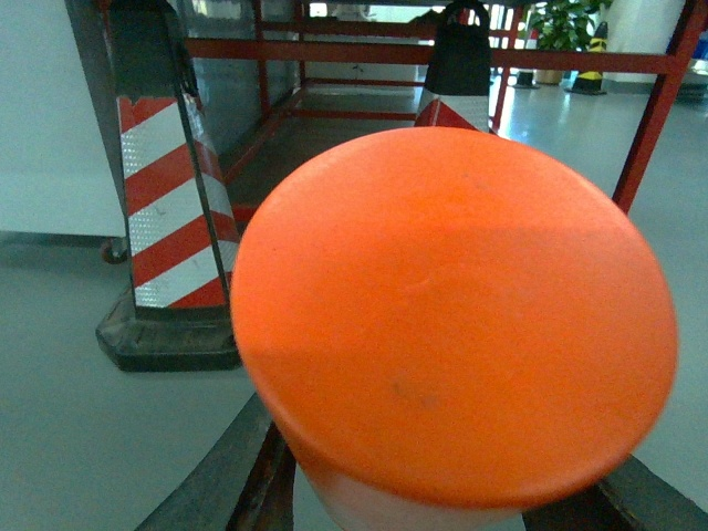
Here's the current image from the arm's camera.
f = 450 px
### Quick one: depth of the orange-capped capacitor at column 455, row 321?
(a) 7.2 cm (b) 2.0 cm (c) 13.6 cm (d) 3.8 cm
(a) 7.2 cm

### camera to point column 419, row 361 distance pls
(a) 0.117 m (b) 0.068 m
(b) 0.068 m

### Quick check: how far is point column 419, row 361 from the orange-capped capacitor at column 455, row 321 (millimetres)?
9 mm

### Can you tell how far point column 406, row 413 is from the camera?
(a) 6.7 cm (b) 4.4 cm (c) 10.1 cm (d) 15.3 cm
(a) 6.7 cm

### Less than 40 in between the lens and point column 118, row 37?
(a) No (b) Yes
(b) Yes

